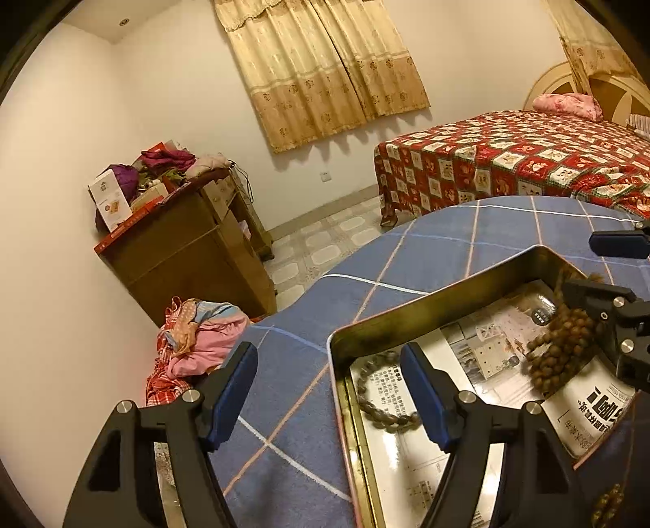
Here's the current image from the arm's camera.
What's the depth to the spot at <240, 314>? About 1044 millimeters.
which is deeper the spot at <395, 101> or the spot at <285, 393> The spot at <395, 101>.
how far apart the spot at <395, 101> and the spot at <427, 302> About 2281 millimeters.
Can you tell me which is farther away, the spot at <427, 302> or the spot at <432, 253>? The spot at <432, 253>.
